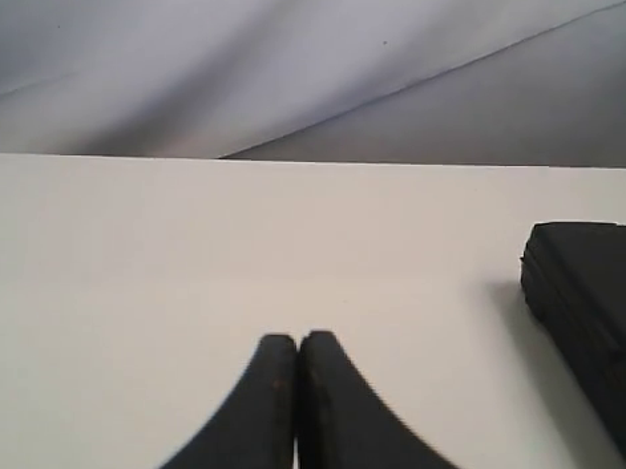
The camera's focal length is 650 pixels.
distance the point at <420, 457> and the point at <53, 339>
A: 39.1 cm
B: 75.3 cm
A: 39.1 cm
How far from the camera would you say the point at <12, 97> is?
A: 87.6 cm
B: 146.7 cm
A: 87.6 cm
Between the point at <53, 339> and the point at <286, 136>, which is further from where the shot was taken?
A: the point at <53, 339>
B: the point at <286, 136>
B: the point at <286, 136>
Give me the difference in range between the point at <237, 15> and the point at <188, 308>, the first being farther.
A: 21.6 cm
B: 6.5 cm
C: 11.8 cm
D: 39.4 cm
D: 39.4 cm
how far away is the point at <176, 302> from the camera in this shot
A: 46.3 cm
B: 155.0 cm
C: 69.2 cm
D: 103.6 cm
A: 46.3 cm
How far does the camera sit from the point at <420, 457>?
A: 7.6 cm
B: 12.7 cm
A: 7.6 cm
